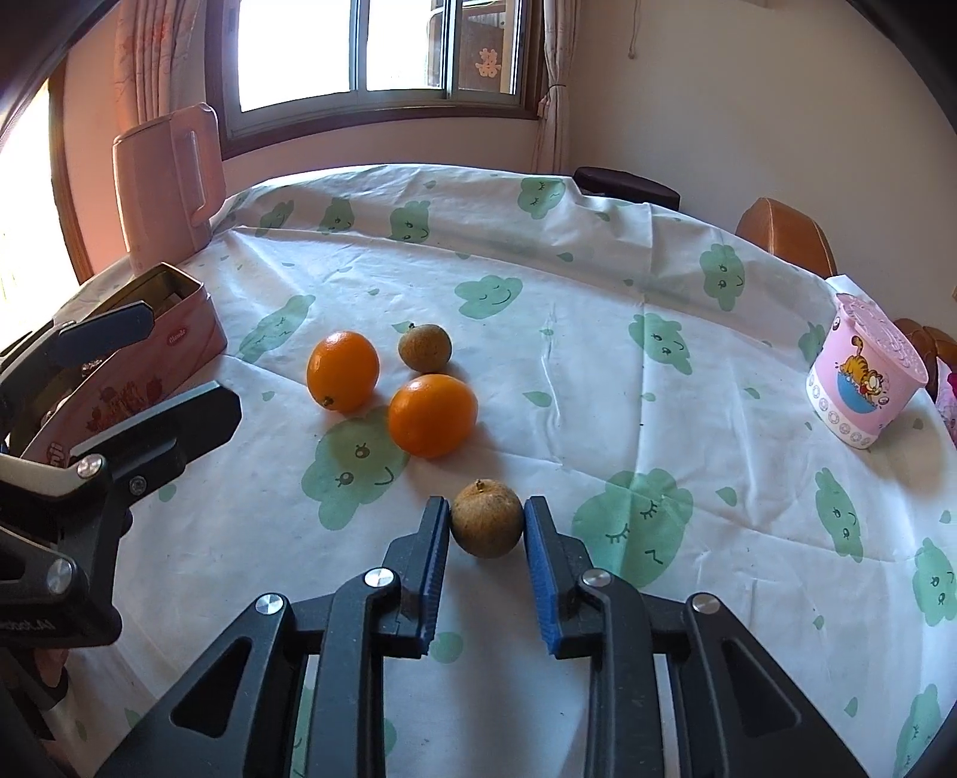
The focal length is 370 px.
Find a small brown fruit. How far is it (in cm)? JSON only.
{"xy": [486, 508], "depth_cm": 10.9}
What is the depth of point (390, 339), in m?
0.21
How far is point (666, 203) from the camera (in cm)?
146.3
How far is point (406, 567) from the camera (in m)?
0.08
